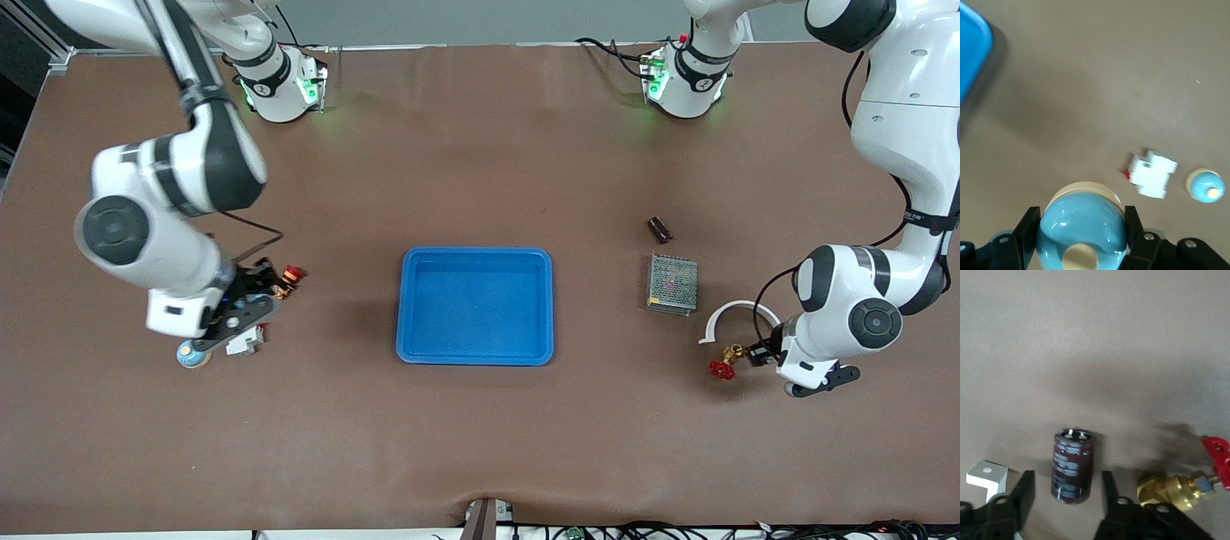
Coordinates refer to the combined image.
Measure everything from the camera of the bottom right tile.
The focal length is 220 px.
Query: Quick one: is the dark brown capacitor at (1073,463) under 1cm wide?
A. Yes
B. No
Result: B
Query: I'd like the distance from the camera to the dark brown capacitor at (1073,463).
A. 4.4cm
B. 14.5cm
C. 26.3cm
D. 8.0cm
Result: B
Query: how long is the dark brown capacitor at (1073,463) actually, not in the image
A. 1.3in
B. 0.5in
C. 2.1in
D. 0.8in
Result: C
